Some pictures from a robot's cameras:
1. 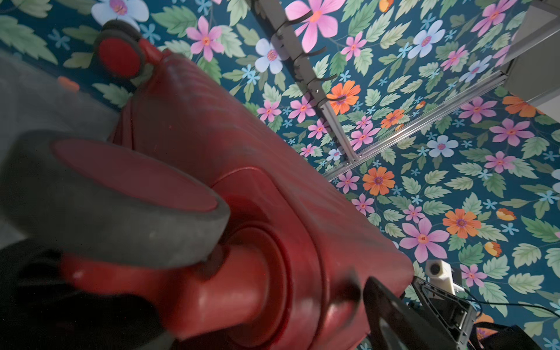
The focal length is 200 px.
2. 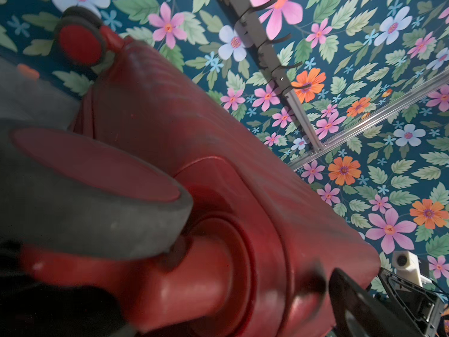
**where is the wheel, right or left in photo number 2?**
left

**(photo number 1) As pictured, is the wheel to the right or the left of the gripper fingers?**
left

